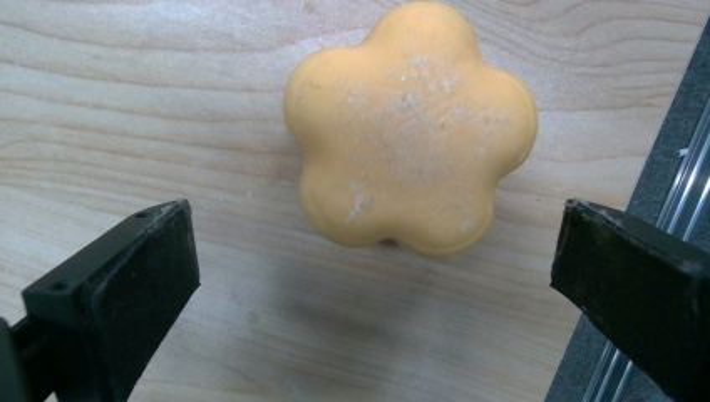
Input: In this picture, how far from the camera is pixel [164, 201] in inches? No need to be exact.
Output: 5
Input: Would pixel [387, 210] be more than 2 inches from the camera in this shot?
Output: yes
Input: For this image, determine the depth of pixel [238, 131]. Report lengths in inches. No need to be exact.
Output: 4
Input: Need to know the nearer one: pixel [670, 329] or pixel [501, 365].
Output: pixel [670, 329]
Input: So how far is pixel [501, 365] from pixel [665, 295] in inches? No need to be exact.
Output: 3
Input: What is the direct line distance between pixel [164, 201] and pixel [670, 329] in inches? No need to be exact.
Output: 5
